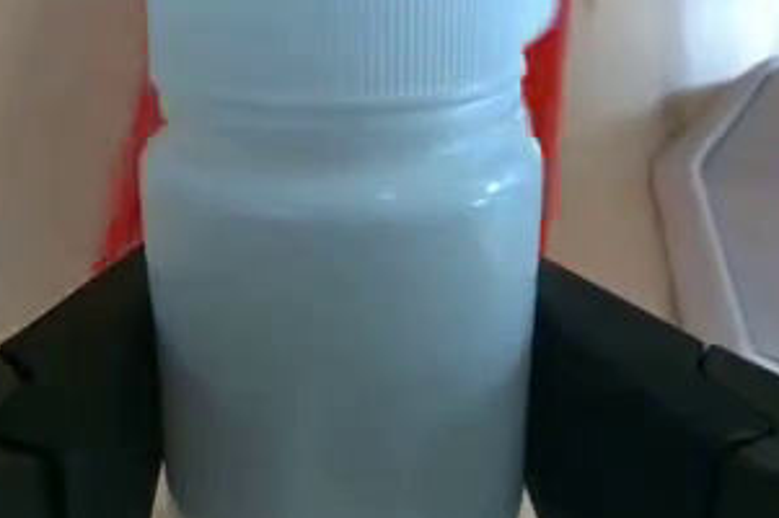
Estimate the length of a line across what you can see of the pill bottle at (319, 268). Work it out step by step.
Actual size ≈ 3.8 cm
Edges: (148, 268), (537, 268)
Size in pixels = 537 − 148 = 389 px
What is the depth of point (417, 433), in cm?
7.8
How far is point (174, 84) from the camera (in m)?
0.075
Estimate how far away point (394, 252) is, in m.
0.072
